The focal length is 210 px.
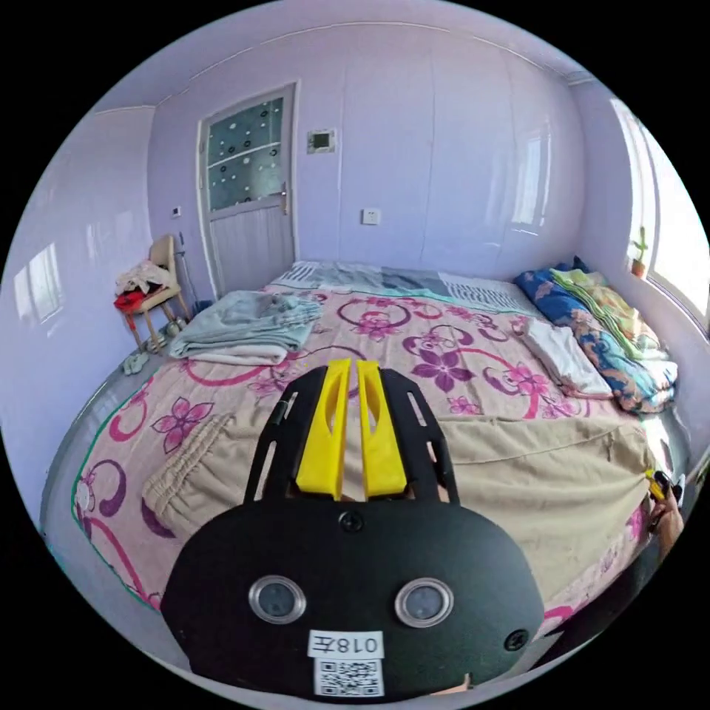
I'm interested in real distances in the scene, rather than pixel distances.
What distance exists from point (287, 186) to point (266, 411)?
228.2 centimetres

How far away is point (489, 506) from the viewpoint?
0.345 m

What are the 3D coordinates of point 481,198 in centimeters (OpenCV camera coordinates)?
(121.4, -158.9, 143.9)

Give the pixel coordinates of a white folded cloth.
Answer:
(566, 355)

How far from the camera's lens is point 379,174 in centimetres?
149.3

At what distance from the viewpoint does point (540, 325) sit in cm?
90.6

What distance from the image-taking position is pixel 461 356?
2.639ft

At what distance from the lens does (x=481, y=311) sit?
1.229m

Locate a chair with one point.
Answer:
(161, 296)

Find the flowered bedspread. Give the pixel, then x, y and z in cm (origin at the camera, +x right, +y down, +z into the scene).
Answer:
(414, 325), at (28.1, -17.3, 98.5)

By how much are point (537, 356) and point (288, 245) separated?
2.446m

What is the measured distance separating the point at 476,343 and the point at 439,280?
1004 mm

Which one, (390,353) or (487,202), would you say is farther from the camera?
(487,202)

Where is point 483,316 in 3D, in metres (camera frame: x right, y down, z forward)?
(0.795, -0.278, 1.153)

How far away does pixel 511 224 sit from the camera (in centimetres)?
150.7

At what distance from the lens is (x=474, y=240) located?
1.713 metres

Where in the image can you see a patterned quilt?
(606, 340)

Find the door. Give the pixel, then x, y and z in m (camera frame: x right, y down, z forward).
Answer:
(244, 192), at (-1.291, -1.928, 1.697)

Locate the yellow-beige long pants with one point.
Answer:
[532, 473]

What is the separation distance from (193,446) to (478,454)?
0.769 metres

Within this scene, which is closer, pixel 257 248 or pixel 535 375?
pixel 535 375

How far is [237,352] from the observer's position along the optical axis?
713 millimetres

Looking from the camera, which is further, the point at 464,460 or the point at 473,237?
the point at 473,237
